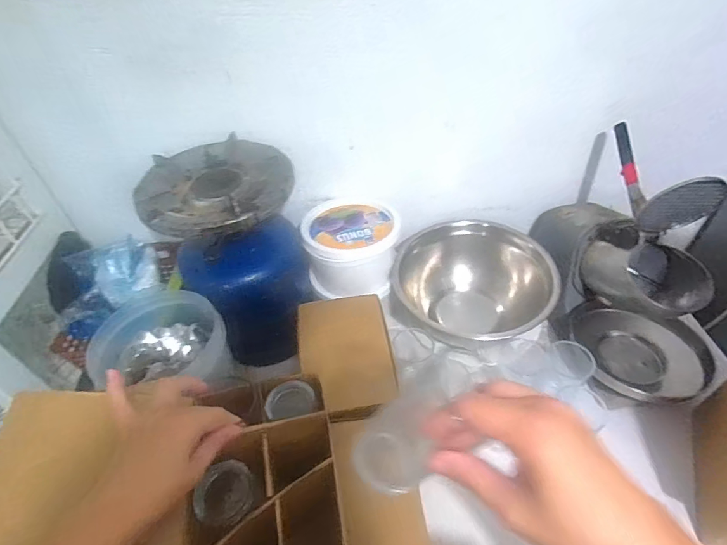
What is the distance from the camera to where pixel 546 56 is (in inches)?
29.63

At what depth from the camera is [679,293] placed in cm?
64.4

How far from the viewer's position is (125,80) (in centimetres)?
60.9

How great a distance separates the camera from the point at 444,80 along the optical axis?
0.721 meters

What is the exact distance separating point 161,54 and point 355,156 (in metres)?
0.329

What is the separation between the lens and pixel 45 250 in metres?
0.675

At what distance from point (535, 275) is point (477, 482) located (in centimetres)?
54.8

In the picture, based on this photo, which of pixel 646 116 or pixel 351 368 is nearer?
pixel 351 368

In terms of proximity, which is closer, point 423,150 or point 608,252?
point 608,252

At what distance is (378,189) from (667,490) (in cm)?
64.5

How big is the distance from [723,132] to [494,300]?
549 mm

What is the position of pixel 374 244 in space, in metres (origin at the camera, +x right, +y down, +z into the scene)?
(0.018, -0.046, 0.681)

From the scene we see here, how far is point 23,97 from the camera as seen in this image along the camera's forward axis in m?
0.600

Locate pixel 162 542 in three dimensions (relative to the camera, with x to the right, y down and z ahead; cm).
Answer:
(-16.7, 22.5, 34.1)

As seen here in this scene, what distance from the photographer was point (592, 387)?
0.664 metres

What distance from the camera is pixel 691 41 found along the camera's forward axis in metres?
0.730

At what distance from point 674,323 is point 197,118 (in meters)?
0.868

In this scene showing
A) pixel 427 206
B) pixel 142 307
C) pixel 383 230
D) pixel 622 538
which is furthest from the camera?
pixel 427 206

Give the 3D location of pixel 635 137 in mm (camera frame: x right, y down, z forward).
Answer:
(562, -278, 845)

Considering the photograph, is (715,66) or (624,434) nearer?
(624,434)

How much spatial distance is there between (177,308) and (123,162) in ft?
0.911

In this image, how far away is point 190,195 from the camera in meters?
0.574

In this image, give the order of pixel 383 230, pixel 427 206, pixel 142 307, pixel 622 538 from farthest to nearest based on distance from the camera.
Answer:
pixel 427 206 > pixel 383 230 > pixel 142 307 > pixel 622 538
